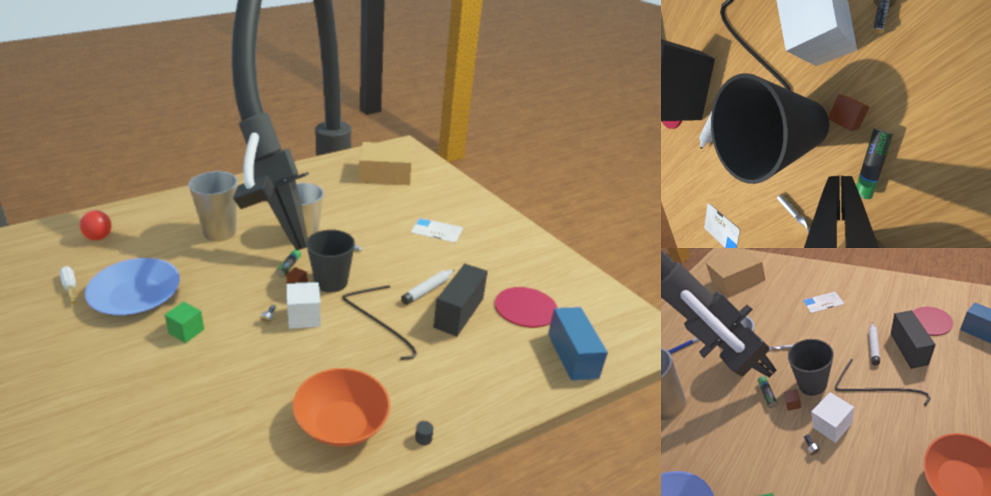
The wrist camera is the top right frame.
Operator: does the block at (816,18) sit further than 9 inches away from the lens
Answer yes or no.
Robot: no
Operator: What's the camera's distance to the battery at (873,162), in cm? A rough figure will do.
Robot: 14 centimeters from the camera.
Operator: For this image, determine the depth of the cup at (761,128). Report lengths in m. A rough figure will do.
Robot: Depth: 0.17 meters.
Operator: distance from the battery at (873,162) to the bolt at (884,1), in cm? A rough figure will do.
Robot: My estimate is 14 centimeters.
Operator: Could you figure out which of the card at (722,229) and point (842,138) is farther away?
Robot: The card at (722,229) is farther.
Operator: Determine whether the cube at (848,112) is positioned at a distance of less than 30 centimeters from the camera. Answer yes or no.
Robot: yes
